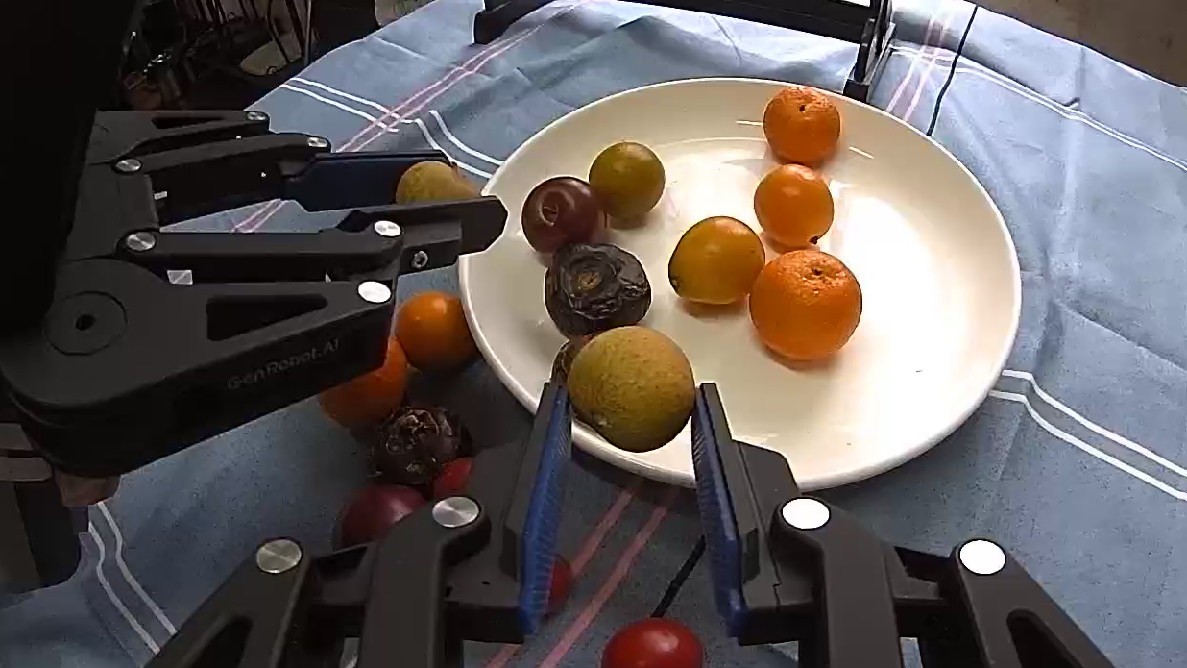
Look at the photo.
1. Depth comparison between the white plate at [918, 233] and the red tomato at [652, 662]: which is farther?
The white plate
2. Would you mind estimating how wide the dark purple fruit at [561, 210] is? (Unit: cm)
Approx. 3.6 centimetres
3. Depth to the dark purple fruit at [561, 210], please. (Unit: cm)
Approx. 26.0 centimetres
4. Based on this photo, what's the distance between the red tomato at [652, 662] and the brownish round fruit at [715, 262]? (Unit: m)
Approx. 0.153 metres
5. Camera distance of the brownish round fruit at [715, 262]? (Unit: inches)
Approx. 9.4 inches
